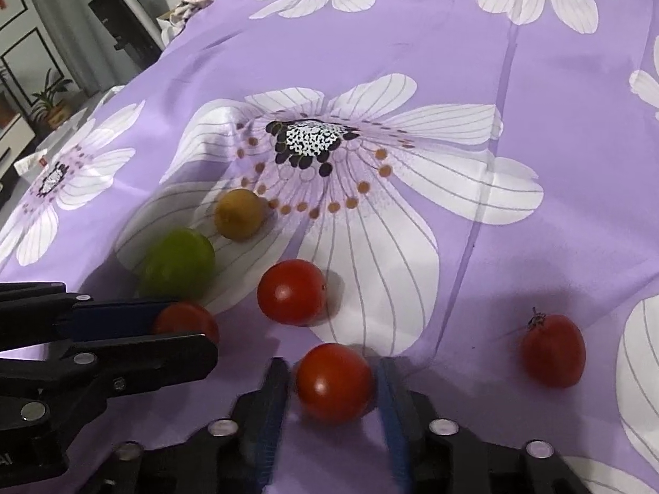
Should I tell a person facing the camera to turn to their right from the brighter red tomato near x=335, y=383 to find the green fruit near x=179, y=266? Answer in JSON.
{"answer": "yes"}

Suppose someone pokes the green fruit near x=179, y=266 so it slides right in the picture; does it go away from the centre or toward the centre of the frame? Answer in JSON.
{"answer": "toward the centre"}

